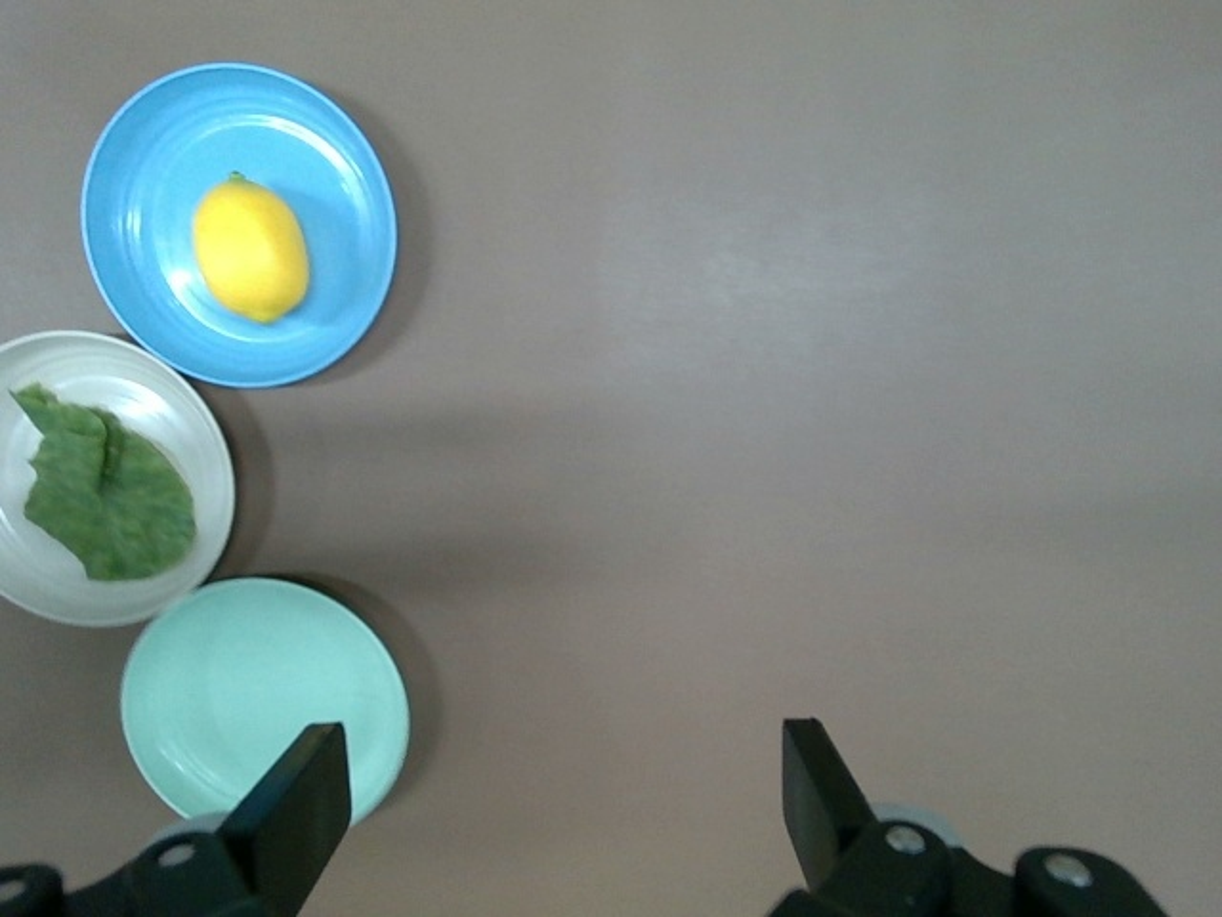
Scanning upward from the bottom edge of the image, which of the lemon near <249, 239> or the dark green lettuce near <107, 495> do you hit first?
the dark green lettuce
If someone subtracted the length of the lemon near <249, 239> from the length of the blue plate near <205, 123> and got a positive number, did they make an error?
no
